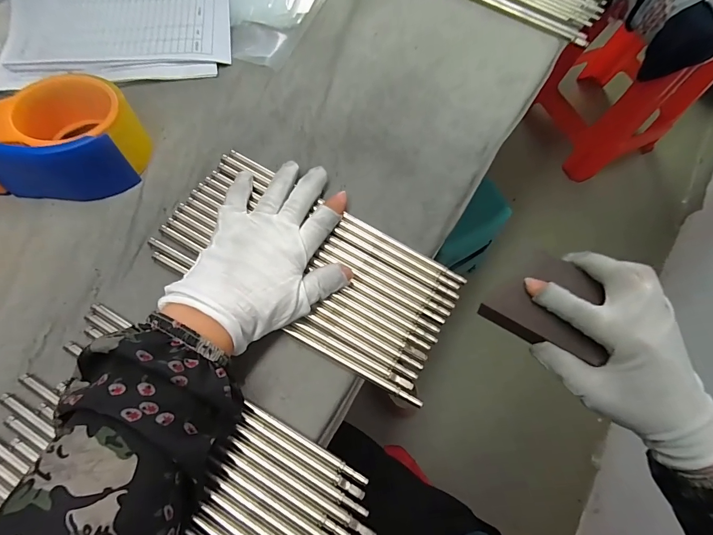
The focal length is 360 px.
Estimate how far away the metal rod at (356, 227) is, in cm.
31.1
